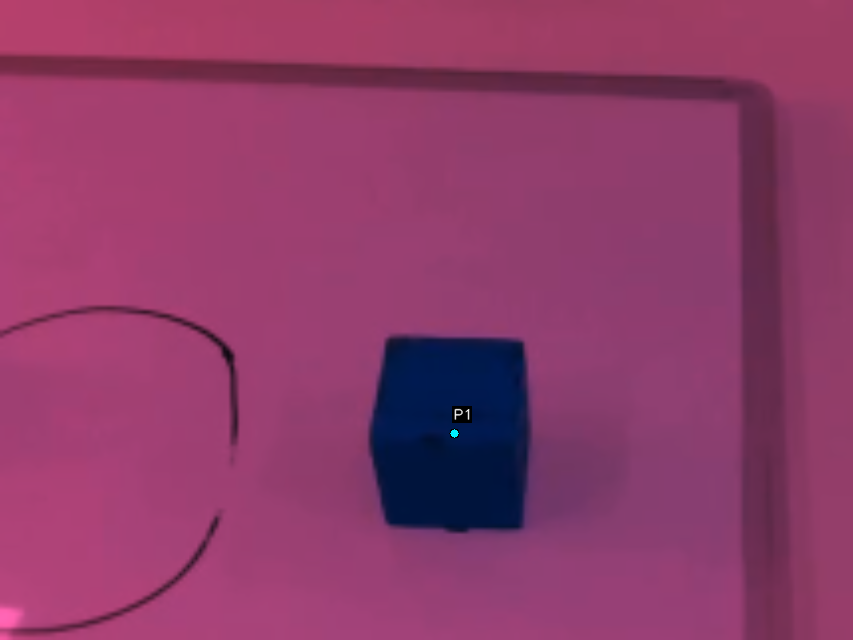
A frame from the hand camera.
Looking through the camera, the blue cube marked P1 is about 42cm away.
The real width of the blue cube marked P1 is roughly 5cm.
